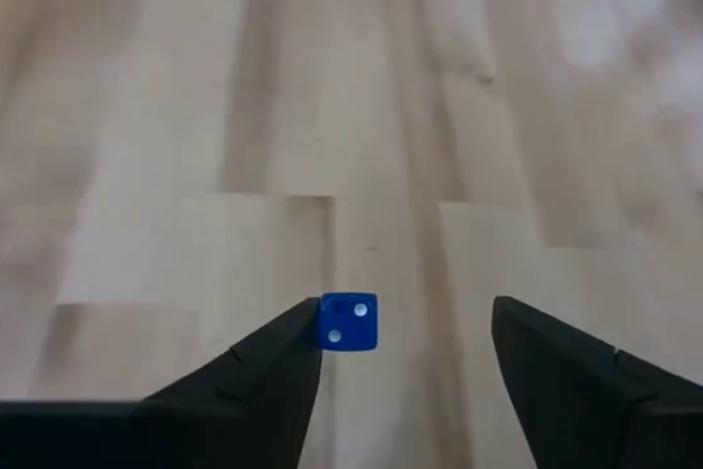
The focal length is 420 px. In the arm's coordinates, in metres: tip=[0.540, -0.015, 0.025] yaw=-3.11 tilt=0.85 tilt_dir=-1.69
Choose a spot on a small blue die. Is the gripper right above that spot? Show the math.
Small blue die: at (348, 323)
Spot straight below the gripper: (385, 347)
Offset right in the image ~ -0.018 m
Offset up in the image ~ -0.006 m (as if seen from straight overhead; perspective puts the point's pixel above the landing spot)
Image right, in the arm's axes = (cos(yaw), sin(yaw)) = (cos(-3.11), sin(-3.11)) = (-1.000, -0.032)
Image up, in the arm's axes = (-sin(yaw), cos(yaw)) = (0.032, -1.000)
Move = offset right * image right + offset up * image up = -0.018 * (-1.000, -0.032) + (-0.006) * (0.032, -1.000) = (0.018, 0.007) m
Goal = tip + move = (0.540, -0.015) + (0.018, 0.007) = (0.558, -0.008) m
Distance to move = sqrt(0.018**2 + 0.007**2) = 0.019 m
Lined up (within 0.02 m)? 0.019 < 0.02, so yes
